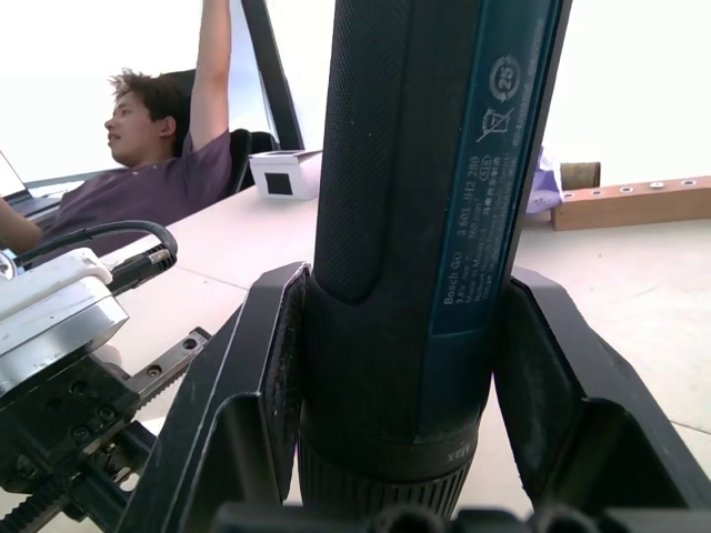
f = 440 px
The depth gap between the spot at [341, 79] and the farther spot at [542, 217] is 39.8 centimeters.
The depth gap between the spot at [430, 506] and the farther spot at [133, 128] is 84.1 centimeters.
The depth gap between the spot at [413, 349] and the farther spot at [286, 84] is 85.7 centimeters.
The distance between the lens and the spot at [550, 462] is 6.3 centimeters.
The distance from the spot at [413, 349] to the spot at [133, 128] is 103.0 centimeters.
